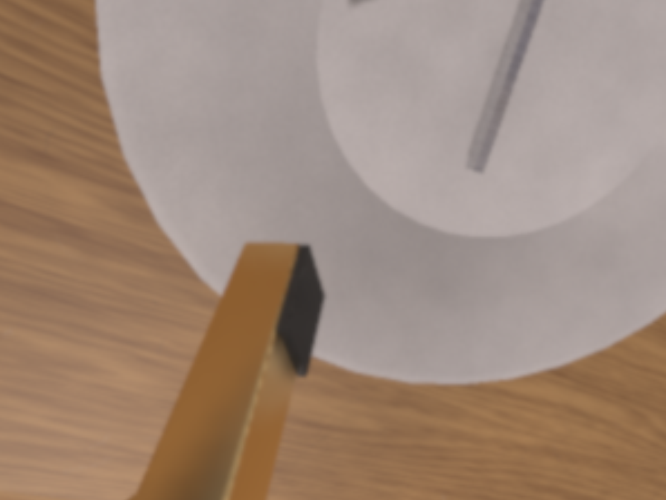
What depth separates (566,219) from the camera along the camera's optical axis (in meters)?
0.17

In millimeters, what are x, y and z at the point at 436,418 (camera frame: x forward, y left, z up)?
(203, -36, -56)

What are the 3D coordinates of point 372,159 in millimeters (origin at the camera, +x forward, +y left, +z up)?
(149, -10, 23)

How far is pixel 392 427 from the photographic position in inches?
7.96

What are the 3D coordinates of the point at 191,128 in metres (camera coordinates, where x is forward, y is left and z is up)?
(0.129, 0.028, 0.025)

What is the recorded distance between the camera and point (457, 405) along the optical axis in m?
0.20

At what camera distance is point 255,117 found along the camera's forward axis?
135 mm

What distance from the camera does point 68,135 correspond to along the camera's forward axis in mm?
144

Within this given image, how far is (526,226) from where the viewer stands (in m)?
0.17

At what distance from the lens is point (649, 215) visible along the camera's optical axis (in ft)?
0.53

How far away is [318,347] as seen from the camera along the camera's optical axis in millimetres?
157

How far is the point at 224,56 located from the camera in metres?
0.13
